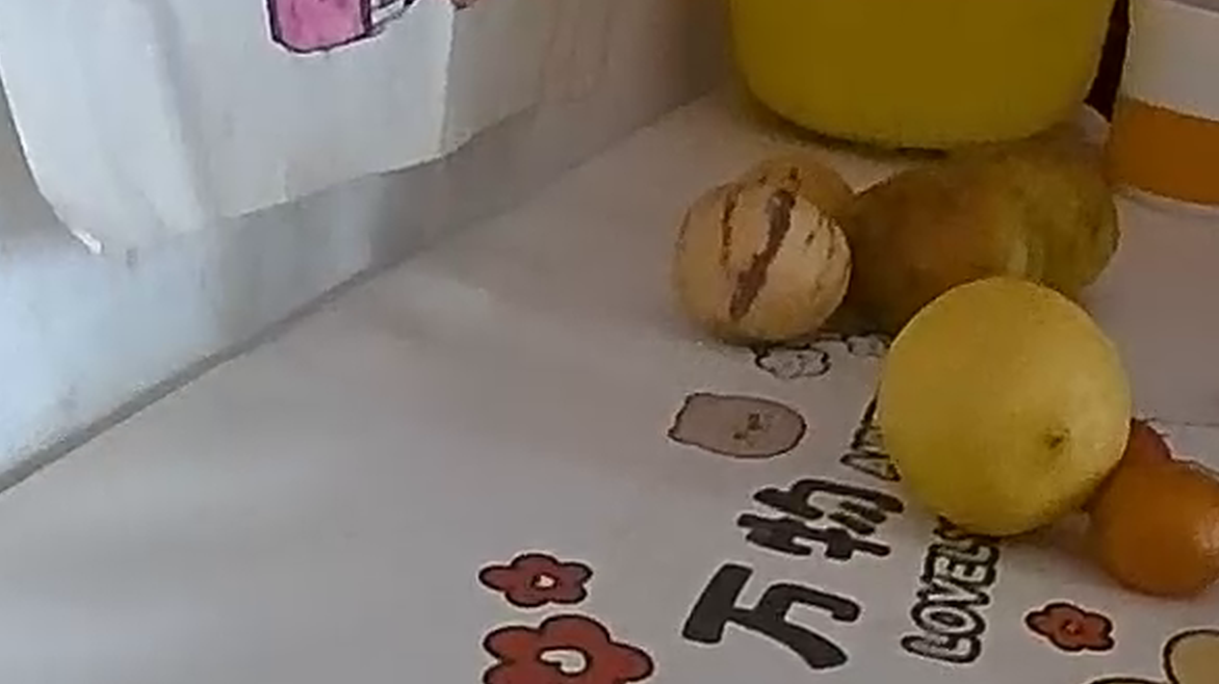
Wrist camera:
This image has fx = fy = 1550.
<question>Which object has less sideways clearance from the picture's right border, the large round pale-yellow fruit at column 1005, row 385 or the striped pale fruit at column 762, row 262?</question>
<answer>the large round pale-yellow fruit</answer>
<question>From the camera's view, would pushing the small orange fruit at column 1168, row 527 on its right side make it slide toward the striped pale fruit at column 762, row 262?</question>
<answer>yes</answer>
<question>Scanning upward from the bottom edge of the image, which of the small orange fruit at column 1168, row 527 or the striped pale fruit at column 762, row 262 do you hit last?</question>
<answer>the striped pale fruit</answer>
